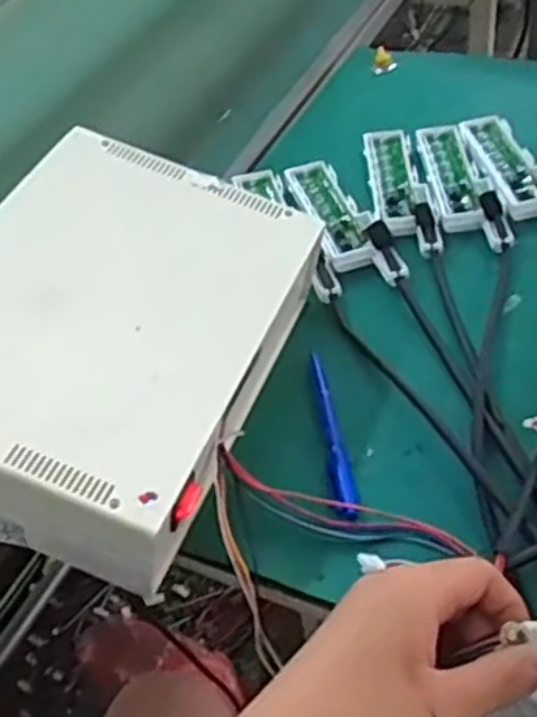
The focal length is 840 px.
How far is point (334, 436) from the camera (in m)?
0.52
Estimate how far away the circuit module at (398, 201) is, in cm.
67.3
